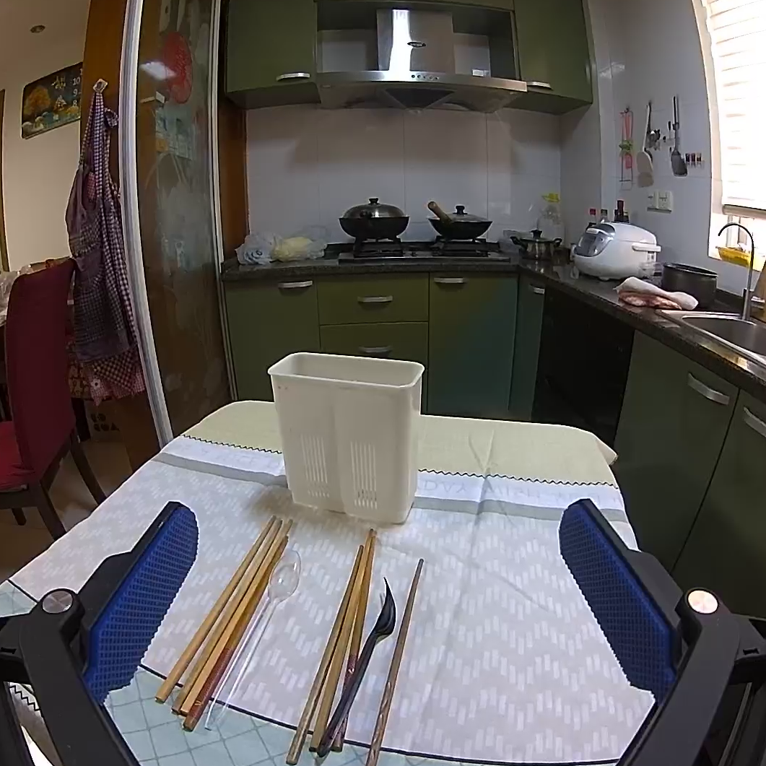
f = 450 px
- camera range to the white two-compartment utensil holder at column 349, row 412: 0.41 m
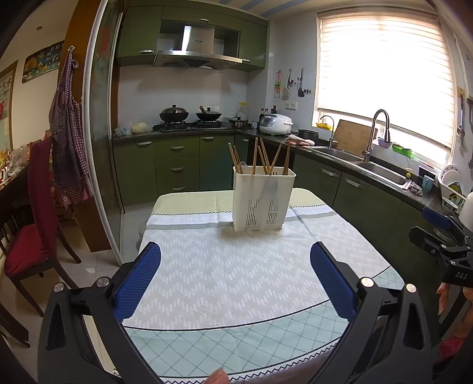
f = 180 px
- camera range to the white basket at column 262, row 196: 0.42 m
